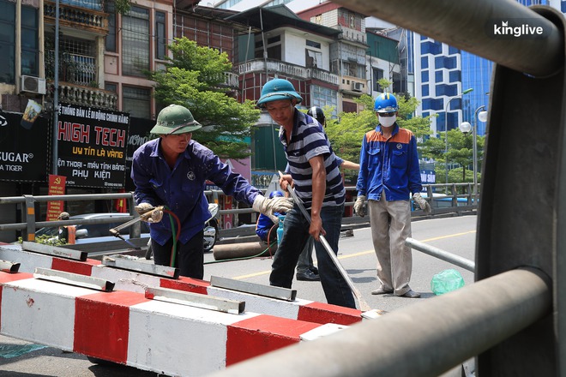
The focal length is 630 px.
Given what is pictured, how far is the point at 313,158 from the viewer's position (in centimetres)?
437

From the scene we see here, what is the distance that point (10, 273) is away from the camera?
11.3ft

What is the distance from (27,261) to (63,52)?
22.9 metres

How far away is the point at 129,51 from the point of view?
28.2 m

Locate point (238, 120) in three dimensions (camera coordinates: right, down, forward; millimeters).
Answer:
(-1945, -3003, 27672)

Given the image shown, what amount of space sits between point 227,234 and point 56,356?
32.6 feet

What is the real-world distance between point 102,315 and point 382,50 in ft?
172

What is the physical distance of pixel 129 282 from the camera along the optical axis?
3.71 metres

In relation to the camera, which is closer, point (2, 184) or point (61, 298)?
point (61, 298)

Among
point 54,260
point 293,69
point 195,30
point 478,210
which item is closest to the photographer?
point 478,210

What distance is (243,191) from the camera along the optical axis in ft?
14.7

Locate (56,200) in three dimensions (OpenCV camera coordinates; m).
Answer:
(-3.79, 0.19, 10.49)

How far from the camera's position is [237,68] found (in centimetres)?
3778

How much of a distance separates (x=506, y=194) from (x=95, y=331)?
2253mm

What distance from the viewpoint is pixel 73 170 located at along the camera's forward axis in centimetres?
2331

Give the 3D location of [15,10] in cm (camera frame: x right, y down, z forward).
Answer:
(-933, -621, 2194)

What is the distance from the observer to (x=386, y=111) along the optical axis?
20.9 feet

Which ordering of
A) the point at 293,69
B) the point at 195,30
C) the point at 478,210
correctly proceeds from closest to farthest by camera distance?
the point at 478,210
the point at 195,30
the point at 293,69

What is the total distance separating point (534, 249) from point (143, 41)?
29284 millimetres

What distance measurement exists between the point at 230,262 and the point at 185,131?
572 centimetres

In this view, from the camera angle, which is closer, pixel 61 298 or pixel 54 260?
pixel 61 298

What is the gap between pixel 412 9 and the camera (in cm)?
64

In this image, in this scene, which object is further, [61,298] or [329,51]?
[329,51]
